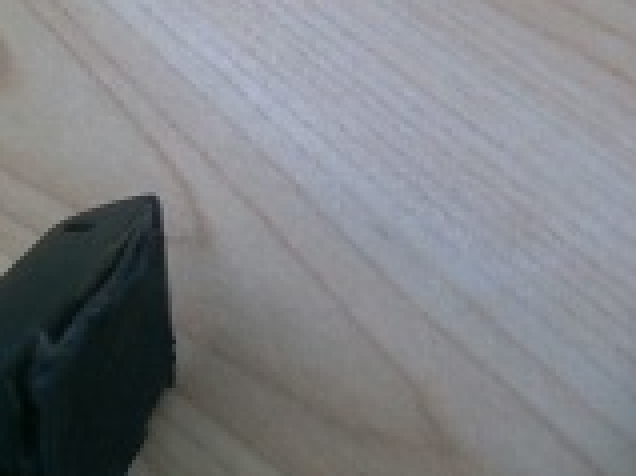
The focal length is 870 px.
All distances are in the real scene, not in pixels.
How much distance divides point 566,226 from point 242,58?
0.188ft

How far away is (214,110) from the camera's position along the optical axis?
136 mm

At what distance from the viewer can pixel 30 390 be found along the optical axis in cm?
6.6

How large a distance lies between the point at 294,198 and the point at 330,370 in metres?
0.026

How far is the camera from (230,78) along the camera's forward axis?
0.453 ft

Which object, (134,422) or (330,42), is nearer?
(134,422)

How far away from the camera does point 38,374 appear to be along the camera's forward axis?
0.067 m

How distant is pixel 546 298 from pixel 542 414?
0.016m

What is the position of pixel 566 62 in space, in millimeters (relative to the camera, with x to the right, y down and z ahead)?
(40, -28, 135)

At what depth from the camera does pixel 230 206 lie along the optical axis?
13.0 cm

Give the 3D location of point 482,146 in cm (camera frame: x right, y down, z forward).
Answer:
(2.5, -1.4, 13.1)

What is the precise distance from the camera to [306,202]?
0.129 meters

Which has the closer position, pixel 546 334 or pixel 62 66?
pixel 546 334

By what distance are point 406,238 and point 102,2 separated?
2.55 inches

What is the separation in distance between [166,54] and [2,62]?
0.026m

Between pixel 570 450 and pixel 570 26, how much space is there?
67 mm

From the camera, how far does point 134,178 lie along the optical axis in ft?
0.437

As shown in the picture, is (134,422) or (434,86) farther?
(434,86)

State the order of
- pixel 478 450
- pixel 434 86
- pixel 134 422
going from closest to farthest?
pixel 134 422 < pixel 478 450 < pixel 434 86

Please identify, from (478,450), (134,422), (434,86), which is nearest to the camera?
(134,422)

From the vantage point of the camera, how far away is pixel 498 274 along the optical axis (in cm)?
12.3

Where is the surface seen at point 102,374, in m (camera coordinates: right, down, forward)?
(-0.018, 0.012, 0.078)

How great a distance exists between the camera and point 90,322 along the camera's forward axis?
7.5cm
